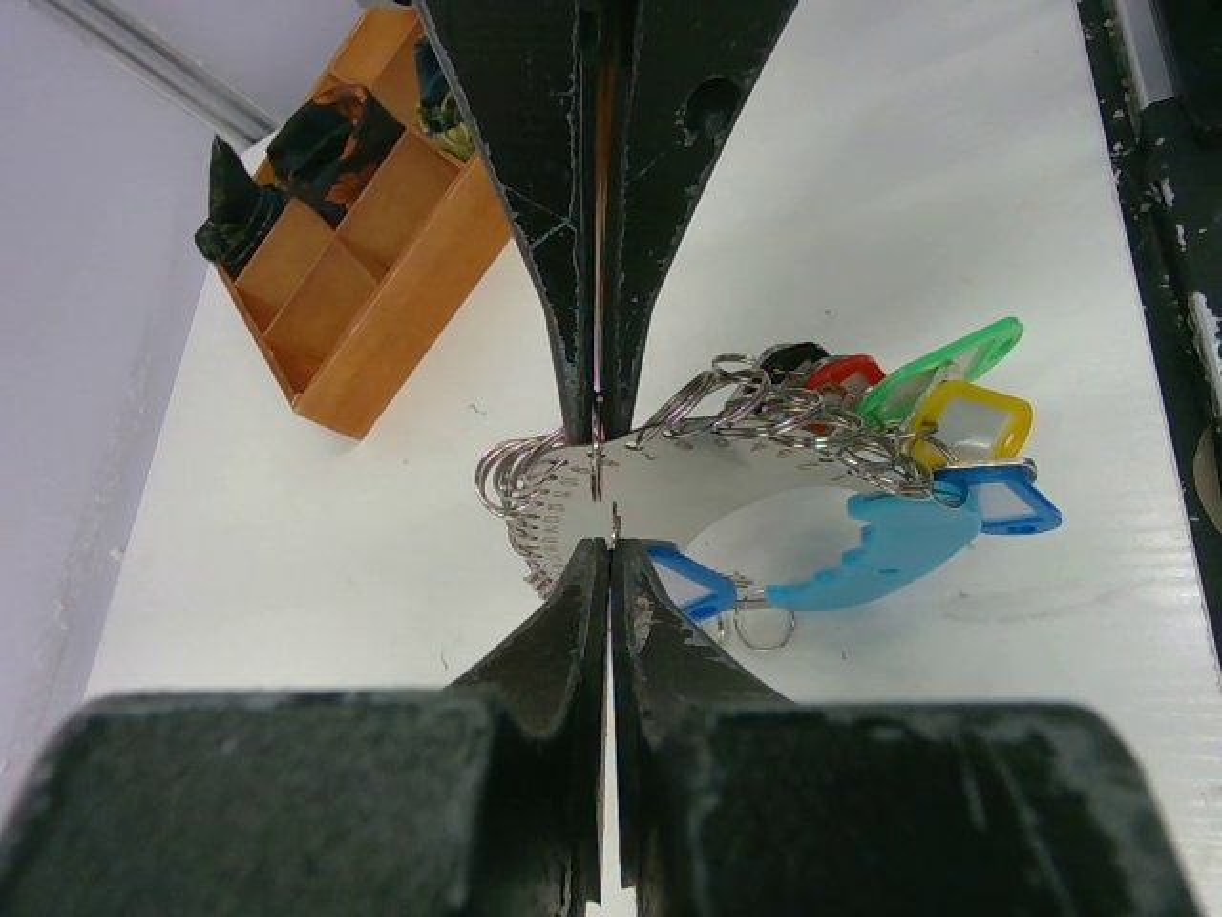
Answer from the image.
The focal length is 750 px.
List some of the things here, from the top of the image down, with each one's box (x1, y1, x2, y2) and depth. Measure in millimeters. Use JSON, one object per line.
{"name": "wooden compartment box", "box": [220, 10, 510, 437], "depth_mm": 495}
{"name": "dark patterned cloth", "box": [195, 84, 405, 277], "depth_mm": 488}
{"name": "green key tag", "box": [859, 317, 1023, 426], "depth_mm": 167}
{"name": "red key tag", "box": [802, 355, 884, 399], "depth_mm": 160}
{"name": "yellow key tag", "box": [909, 380, 1033, 468], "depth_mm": 173}
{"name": "blue key tag", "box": [934, 458, 1062, 535], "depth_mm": 170}

